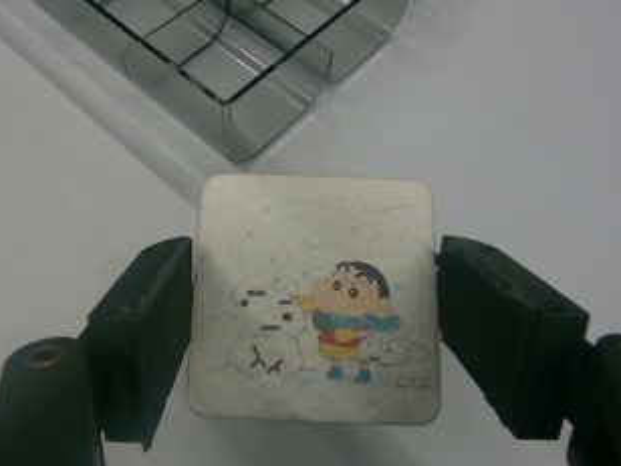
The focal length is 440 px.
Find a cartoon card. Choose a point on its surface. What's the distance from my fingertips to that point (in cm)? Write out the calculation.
Where the fingertips would meet: pixel (312, 266), depth ≈ 11.2 cm
Cartoon card: pixel (315, 343), depth ≈ 9.2 cm
Ahead = object depth - fingertip depth = 9.2 - 11.2 = -2.0 cm
Right of the fingertips ≈ -0.1 cm
Down from the fingertips ≈ 1.5 cm
Distance = √(ahead² + right² + down²) = √((-2.0)² + (-0.1)² + 1.5²) = 2.5 cm
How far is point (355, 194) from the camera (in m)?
0.101
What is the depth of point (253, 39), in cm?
21.4
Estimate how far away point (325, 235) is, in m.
0.098
